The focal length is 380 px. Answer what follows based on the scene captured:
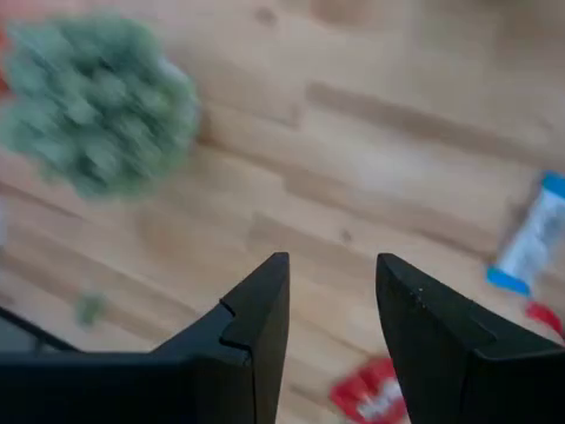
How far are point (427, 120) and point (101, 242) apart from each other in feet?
1.236

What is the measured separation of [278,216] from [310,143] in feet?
0.248

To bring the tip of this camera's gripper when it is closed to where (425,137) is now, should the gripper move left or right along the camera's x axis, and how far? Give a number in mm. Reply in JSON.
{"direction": "right", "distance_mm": 96}

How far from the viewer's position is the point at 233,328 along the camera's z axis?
66mm

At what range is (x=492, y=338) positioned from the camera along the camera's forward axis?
0.059 metres

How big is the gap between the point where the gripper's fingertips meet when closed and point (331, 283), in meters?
0.258

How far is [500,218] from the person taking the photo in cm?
29.0

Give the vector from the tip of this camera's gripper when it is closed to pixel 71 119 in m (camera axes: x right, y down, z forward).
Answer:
(-0.153, -0.078, 0.146)

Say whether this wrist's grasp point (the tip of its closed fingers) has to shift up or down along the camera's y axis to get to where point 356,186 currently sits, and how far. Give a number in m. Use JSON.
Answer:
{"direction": "up", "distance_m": 0.040}

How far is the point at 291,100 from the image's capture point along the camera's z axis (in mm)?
333

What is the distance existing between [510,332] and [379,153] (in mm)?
266

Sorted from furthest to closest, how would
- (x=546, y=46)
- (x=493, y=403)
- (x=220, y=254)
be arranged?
(x=220, y=254)
(x=546, y=46)
(x=493, y=403)

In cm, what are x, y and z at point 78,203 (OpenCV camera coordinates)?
(-23.5, -1.0, 45.6)

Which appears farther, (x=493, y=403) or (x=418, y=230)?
(x=418, y=230)

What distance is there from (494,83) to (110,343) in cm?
50.5

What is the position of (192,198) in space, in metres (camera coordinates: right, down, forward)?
(-0.090, -0.014, 0.396)

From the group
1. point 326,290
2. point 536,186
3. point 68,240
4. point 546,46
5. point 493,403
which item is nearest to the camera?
point 493,403

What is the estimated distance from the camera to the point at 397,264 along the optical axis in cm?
9.5

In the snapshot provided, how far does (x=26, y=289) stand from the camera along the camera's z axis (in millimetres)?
529

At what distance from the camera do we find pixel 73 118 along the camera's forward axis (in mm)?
253

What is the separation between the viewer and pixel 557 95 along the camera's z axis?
0.844 ft

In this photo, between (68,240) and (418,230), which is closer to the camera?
(418,230)

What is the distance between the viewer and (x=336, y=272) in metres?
0.355

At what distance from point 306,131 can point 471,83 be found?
0.135 metres

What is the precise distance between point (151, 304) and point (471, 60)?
1.329 ft

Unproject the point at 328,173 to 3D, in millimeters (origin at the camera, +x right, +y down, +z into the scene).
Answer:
(41, -34, 335)

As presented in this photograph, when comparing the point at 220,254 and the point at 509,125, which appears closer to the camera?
the point at 509,125
